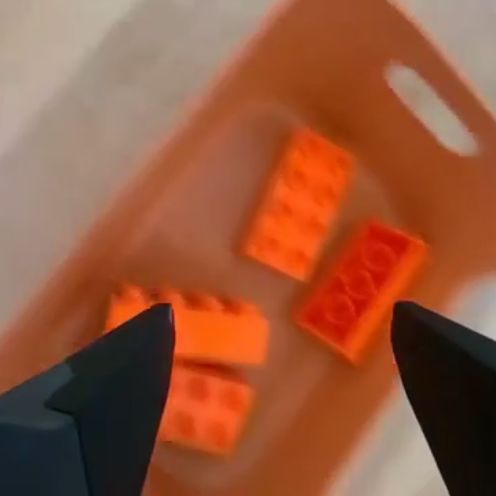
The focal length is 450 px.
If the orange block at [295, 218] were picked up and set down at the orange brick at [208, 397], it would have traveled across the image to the left.
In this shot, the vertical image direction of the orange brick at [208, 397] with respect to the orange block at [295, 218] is down.
